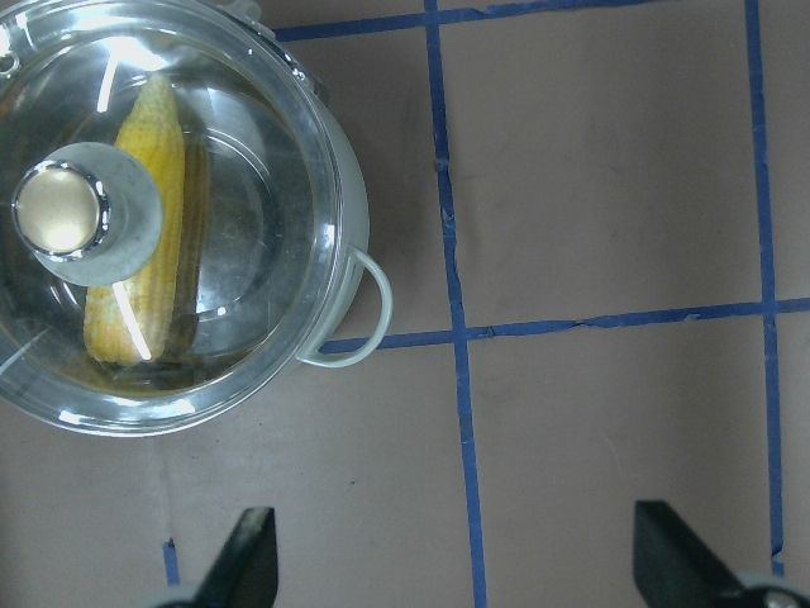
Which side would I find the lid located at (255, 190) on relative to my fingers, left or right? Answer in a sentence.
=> In the photo, the lid located at (255, 190) is found to the left of the gripper.
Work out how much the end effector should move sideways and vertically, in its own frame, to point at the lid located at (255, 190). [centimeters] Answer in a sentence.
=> In the gripper frame, pointing the fingers straight at the lid located at (255, 190) calls for a shift of 10.7 centimeters left and 10.4 centimeters up.
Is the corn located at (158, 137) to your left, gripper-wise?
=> Yep
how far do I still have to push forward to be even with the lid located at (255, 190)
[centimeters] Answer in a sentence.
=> The approach depth from the fingertips to the lid located at (255, 190) is about 21.6 centimeters.
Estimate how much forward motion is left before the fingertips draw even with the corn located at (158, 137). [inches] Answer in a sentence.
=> Moving straight along its axis, the tool tip reaches the level of the corn located at (158, 137) after 8.2 inches.
